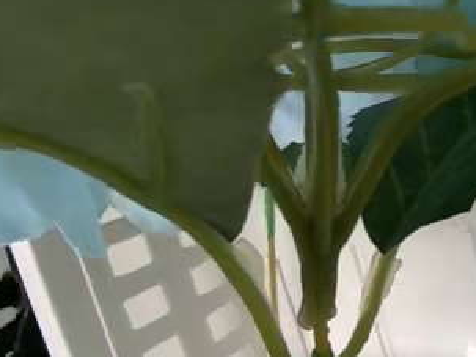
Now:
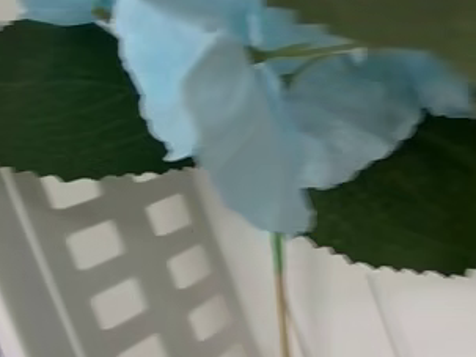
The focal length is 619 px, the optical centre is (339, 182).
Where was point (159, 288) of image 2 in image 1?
[166, 245]
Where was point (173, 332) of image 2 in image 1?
[176, 284]
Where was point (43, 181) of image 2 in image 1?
hidden
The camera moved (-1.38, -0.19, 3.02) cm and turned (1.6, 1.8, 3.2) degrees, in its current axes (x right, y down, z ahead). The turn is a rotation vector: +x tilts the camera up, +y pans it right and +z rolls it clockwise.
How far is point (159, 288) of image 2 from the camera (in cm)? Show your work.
In image 1: (166, 245)
Lens distortion: small
With the camera's turn undone = (166, 245) rotated by (-1.6, -1.8, -3.2) degrees = (149, 273)
Disparity in y = 273 - 288 = -15 px
Pixels from centre = 273 - 182 = 91 px
Depth = (focal length × move down - pixels from centre × move ahead) / disparity = (619 × (-0.19) - 91 × 3.02) / (-15) = (-117.61 - 274.82) / (-15) = -392.43 / (-15) = 26.2 cm
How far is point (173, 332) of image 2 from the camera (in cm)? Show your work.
In image 1: (176, 284)
Lens distortion: small
With the camera's turn undone = (176, 284) rotated by (-1.6, -1.8, -3.2) degrees = (161, 312)
Disparity in y = 312 - 332 = -20 px
Pixels from centre = 312 - 182 = 130 px
Depth = (focal length × move down - pixels from centre × move ahead) / disparity = (619 × (-0.19) - 130 × 3.02) / (-20) = (-117.61 - 392.6) / (-20) = -510.21 / (-20) = 25.5 cm
